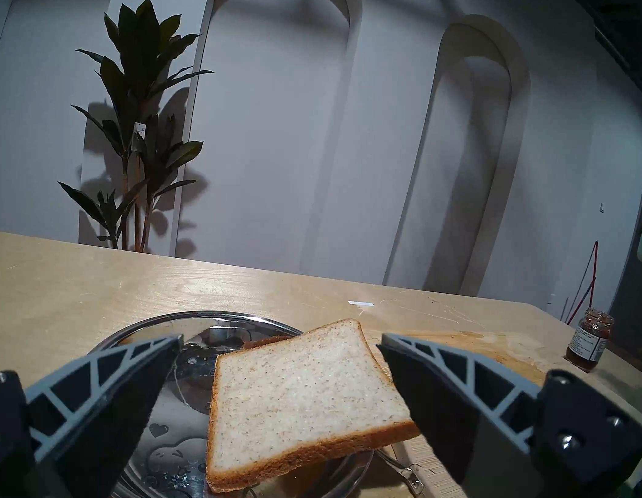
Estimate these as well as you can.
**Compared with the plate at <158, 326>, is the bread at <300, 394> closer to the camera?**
Yep.

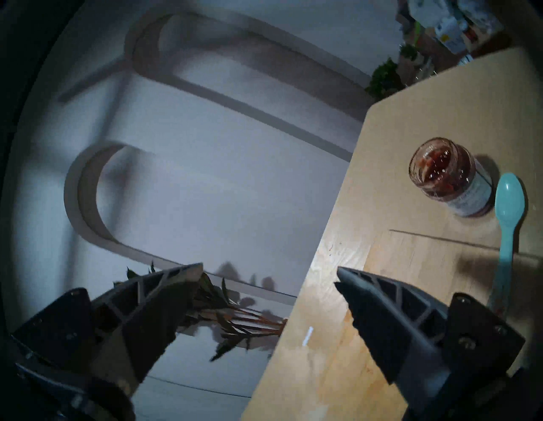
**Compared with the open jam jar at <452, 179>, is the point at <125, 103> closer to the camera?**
Nope.

